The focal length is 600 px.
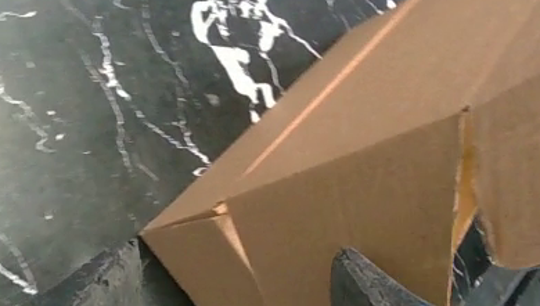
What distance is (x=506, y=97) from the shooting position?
128 mm

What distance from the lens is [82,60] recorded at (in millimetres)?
228

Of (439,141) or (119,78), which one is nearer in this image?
(439,141)

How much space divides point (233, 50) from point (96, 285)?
0.617 ft

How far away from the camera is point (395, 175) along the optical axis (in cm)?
14.6

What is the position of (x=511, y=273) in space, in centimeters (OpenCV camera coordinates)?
(16.4, 8.2, 41.0)

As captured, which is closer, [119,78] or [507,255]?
[507,255]

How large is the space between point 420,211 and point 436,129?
0.070ft

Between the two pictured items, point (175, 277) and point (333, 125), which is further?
point (175, 277)

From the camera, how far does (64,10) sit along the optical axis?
8.96 inches

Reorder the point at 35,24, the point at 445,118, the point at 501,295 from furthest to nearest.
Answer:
1. the point at 501,295
2. the point at 35,24
3. the point at 445,118

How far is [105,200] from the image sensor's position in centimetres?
22.1

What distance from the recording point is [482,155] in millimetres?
133

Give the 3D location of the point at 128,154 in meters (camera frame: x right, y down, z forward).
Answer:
(-0.055, 0.001, 0.232)

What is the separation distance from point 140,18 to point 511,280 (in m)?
0.31

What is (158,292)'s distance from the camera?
0.23 m

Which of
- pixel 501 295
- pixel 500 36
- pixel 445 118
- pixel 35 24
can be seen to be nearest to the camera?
pixel 445 118

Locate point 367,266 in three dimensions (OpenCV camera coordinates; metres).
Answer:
(0.020, 0.024, 0.124)

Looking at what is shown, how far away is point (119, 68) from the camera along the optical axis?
0.24m

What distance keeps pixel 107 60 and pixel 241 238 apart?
9.6cm

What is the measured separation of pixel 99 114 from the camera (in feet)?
0.75

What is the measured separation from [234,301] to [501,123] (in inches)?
4.68
